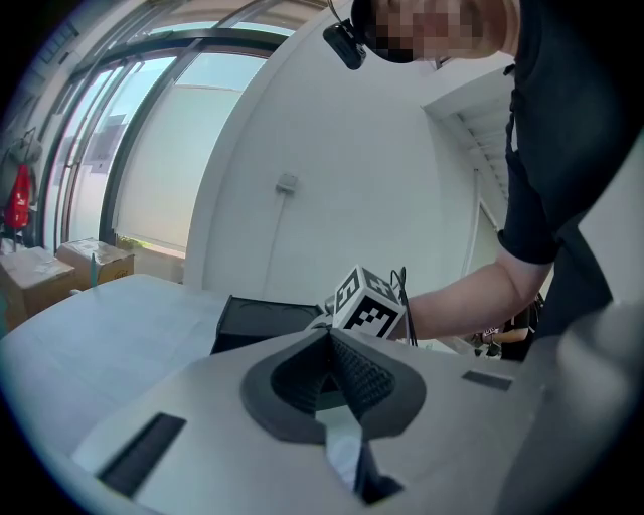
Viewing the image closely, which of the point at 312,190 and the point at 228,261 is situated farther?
the point at 312,190

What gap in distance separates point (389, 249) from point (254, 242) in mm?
787

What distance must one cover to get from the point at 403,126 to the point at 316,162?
2.581ft

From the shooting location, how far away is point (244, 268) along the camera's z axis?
25.98 inches

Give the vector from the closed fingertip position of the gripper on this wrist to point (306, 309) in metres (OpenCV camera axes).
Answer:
(-0.058, 0.101, 0.312)

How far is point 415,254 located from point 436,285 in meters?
0.48

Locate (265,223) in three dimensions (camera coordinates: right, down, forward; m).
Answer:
(-0.269, -0.147, 0.666)

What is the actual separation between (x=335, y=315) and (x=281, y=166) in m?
0.71

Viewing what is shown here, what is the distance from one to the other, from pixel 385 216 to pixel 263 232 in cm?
70.3

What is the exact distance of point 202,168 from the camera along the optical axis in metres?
0.78

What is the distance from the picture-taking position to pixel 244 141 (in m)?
0.57

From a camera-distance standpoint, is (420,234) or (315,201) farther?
(420,234)

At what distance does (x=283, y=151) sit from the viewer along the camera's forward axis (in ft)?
2.09

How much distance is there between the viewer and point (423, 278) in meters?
1.09

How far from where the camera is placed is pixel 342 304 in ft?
0.59

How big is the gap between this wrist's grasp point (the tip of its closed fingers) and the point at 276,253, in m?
0.64

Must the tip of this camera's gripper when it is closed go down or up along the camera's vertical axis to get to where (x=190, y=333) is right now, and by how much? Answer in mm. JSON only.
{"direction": "down", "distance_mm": 132}

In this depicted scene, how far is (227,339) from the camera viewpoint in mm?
229

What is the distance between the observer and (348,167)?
75.3cm

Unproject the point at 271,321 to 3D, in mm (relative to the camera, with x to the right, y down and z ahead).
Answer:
(-119, 149, 319)

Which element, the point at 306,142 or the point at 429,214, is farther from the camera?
the point at 429,214

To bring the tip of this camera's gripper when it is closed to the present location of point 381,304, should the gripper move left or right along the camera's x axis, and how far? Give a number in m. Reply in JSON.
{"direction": "right", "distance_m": 0.056}

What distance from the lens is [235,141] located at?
548 mm

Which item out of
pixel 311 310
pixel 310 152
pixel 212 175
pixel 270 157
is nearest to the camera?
pixel 311 310

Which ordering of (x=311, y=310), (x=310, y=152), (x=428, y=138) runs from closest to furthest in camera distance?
(x=311, y=310) < (x=310, y=152) < (x=428, y=138)

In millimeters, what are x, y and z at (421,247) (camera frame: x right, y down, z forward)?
(734, -59, 1032)

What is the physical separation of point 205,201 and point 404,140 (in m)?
1.27
